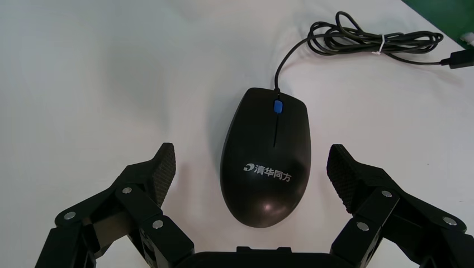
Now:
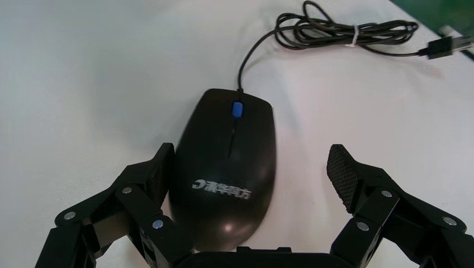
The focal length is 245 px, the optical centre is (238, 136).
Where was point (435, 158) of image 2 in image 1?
[453, 161]
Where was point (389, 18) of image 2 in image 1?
[415, 28]
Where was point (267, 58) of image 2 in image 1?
[300, 62]
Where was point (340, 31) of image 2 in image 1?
[367, 40]
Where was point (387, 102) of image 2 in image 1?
[409, 107]
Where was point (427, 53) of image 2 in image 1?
[449, 63]
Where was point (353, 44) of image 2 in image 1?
[379, 52]
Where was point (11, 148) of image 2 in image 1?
[88, 130]
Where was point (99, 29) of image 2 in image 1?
[154, 31]
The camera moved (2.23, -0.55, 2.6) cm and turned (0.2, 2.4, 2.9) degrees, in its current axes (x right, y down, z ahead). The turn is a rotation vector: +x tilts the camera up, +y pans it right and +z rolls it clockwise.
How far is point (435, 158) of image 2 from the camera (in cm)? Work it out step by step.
In image 1: (453, 161)
Lens distortion: small
With the camera's turn undone = (453, 161) rotated by (-0.2, -2.4, -2.9) degrees = (436, 151)
Disparity in y = 151 - 158 = -7 px, too small to triangulate
Estimated depth ~ 21.9 cm
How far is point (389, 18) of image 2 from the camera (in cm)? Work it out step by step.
In image 1: (415, 28)
Lens distortion: small
With the camera's turn undone = (415, 28) rotated by (-0.2, -2.4, -2.9) degrees = (394, 24)
Disparity in y = 24 - 18 = 6 px, too small to triangulate
Estimated depth ~ 30.4 cm
